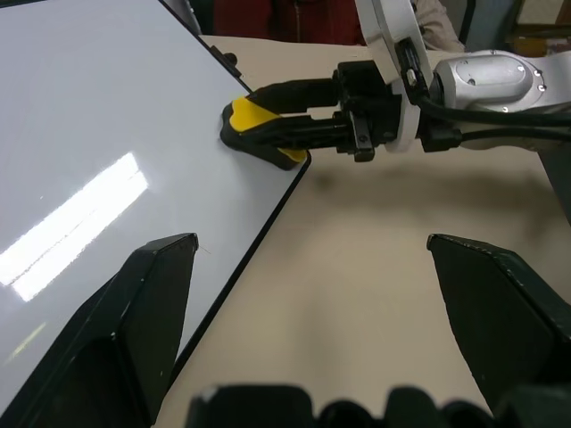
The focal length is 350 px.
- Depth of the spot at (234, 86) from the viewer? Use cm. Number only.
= 29.5
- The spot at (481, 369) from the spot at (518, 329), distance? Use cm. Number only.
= 1.7
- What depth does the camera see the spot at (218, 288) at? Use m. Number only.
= 0.221
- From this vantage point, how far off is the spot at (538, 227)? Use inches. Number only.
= 11.3
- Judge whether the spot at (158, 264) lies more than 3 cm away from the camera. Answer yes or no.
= Yes
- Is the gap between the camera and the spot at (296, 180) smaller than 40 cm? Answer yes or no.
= Yes
